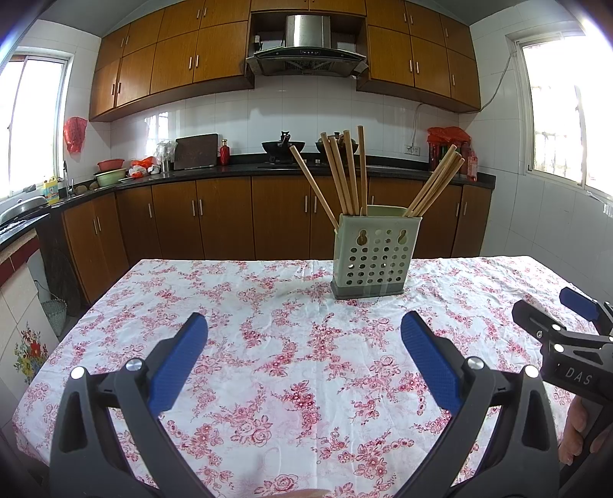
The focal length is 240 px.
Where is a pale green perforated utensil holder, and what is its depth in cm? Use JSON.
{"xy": [373, 246], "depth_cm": 34.8}
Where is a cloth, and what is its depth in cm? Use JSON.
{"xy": [305, 389], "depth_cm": 21.9}
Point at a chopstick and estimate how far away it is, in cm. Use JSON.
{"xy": [303, 166], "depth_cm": 27.8}
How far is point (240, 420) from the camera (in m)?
0.18
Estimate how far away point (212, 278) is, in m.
0.43
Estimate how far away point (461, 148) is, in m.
1.64
